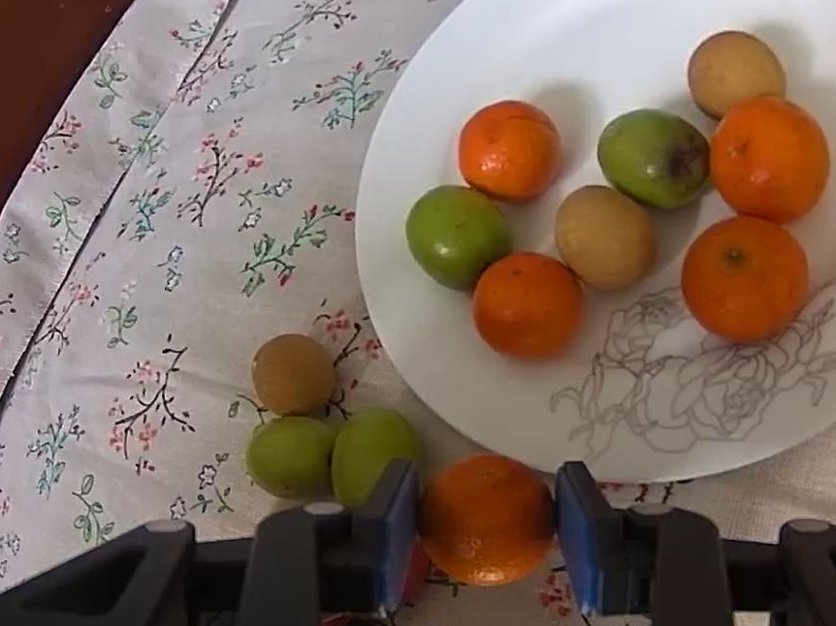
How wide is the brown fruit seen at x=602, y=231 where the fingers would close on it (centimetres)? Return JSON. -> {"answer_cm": 3}
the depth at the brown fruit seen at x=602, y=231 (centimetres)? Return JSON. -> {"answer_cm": 19}
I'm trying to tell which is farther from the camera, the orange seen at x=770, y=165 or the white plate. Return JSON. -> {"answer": "white plate"}
